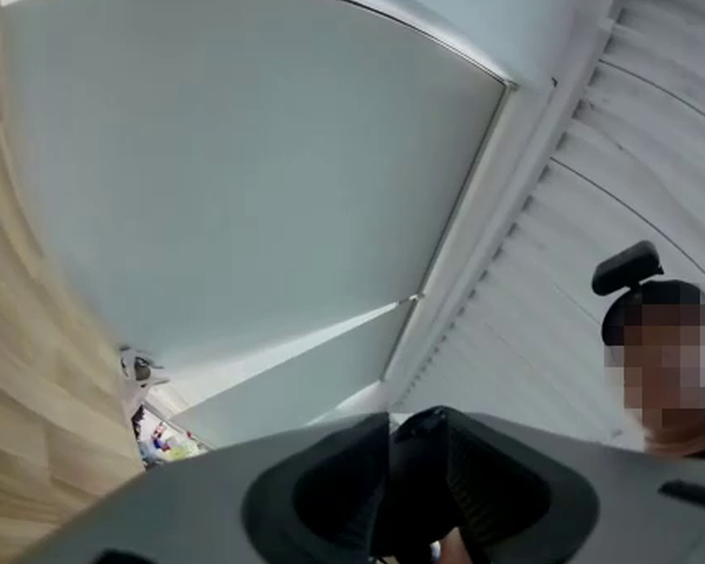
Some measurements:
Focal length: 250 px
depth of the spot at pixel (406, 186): 118 centimeters.
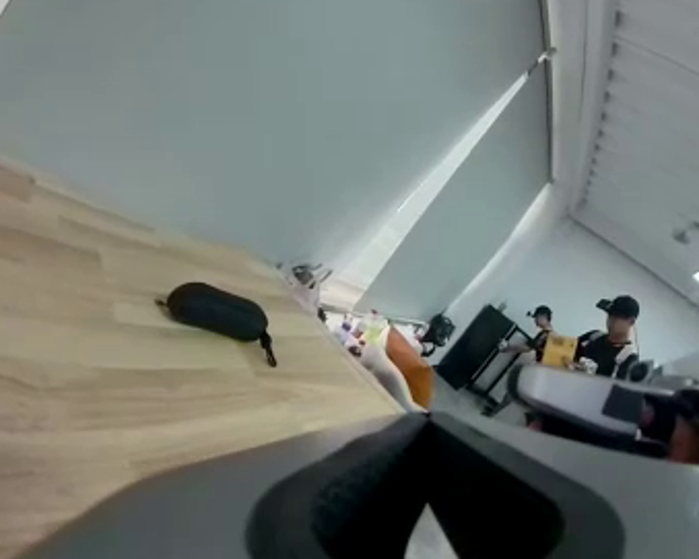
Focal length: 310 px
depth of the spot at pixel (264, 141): 93 centimeters.
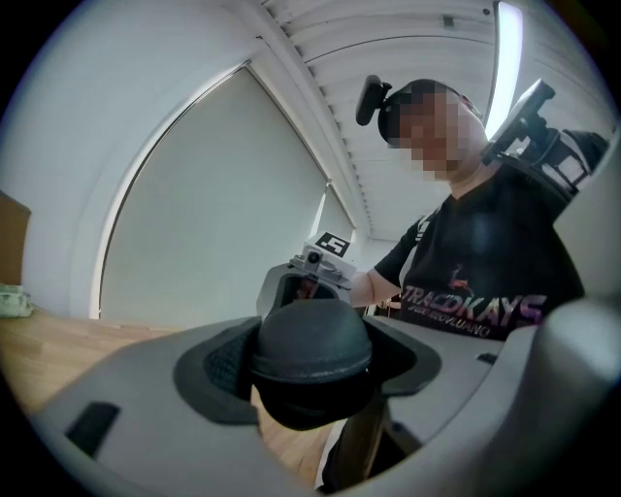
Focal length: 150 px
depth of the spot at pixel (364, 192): 260 centimeters.
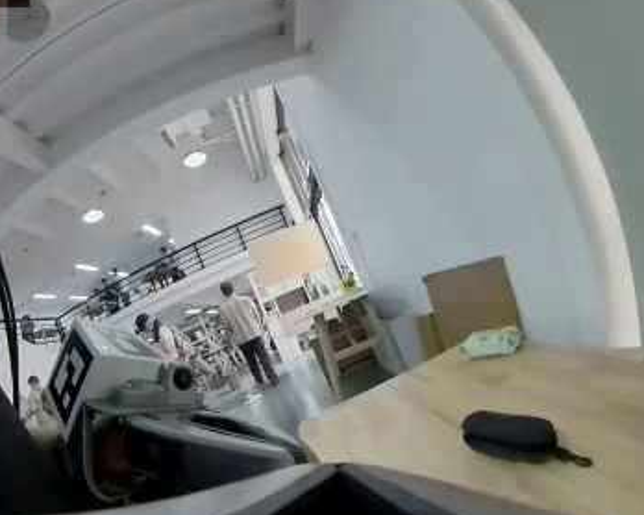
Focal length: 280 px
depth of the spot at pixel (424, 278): 141 centimeters.
